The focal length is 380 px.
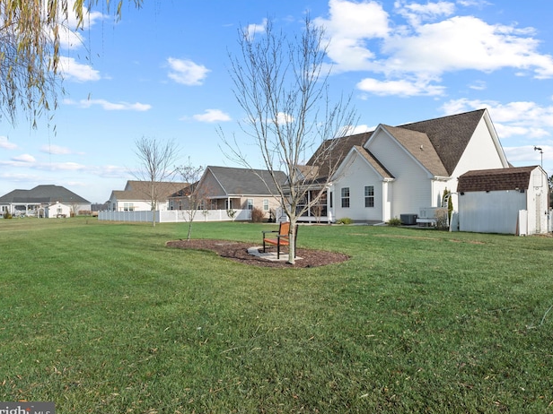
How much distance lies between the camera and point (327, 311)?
5.51 m

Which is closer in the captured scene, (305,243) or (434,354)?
(434,354)

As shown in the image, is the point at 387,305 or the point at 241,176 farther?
the point at 241,176

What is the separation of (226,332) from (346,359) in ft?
5.15

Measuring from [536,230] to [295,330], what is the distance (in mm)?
18703

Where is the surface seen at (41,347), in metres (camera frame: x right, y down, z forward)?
(-2.70, 1.61, 4.34)

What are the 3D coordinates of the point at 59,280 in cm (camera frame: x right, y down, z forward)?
(-451, 154, 786)

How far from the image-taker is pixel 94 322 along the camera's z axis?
5.17 metres

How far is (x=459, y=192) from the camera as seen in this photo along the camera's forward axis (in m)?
20.2

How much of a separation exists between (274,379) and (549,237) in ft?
57.1

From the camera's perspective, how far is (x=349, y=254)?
35.2 feet

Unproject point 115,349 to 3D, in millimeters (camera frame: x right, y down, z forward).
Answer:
(-1798, 1597, 4221)

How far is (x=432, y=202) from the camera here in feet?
80.9

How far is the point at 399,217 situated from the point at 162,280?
71.3 feet

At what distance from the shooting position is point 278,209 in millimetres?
38255

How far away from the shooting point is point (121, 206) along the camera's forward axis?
58595 mm

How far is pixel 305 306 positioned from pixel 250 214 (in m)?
34.4

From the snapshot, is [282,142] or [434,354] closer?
[434,354]

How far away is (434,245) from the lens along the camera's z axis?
12.9 meters

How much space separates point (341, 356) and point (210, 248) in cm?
911

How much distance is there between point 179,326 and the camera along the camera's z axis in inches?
195

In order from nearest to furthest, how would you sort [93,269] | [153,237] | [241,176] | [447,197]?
[93,269] → [153,237] → [447,197] → [241,176]

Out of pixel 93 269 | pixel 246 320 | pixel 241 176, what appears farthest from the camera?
pixel 241 176
